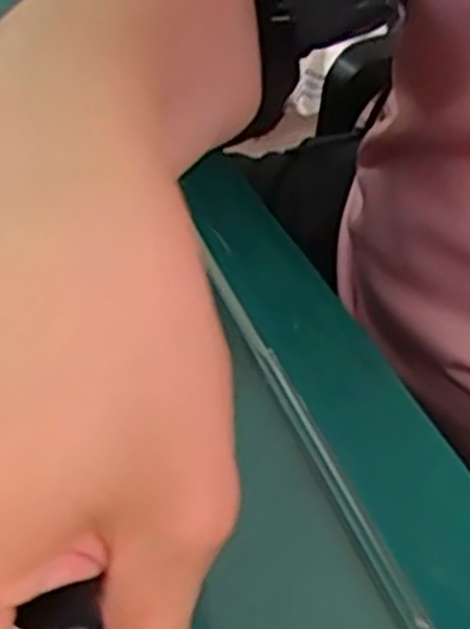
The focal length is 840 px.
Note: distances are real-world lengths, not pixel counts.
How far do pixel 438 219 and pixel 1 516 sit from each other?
0.267 m

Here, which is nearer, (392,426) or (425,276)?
(392,426)

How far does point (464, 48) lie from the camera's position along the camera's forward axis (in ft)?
0.985

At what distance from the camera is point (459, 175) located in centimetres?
33.5

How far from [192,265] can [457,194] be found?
0.212m

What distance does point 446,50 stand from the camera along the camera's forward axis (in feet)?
1.019

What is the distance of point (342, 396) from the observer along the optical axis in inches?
9.35

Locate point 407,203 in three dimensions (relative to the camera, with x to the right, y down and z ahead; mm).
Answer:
(74, -48, 372)

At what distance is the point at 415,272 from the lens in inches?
14.52

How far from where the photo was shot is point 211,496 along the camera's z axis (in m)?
0.148

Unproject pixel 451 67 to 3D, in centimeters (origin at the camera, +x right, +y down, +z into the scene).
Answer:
(7.8, -9.0, 31.3)

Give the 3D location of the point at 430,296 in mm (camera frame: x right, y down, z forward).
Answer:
(81, -7, 362)

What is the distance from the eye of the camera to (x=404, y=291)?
1.229 feet

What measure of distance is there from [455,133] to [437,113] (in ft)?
0.040

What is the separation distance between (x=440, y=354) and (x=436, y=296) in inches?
1.00

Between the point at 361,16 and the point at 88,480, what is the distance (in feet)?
0.577

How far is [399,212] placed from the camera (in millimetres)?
379

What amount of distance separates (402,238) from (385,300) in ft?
0.096

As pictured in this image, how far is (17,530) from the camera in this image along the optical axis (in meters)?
0.122
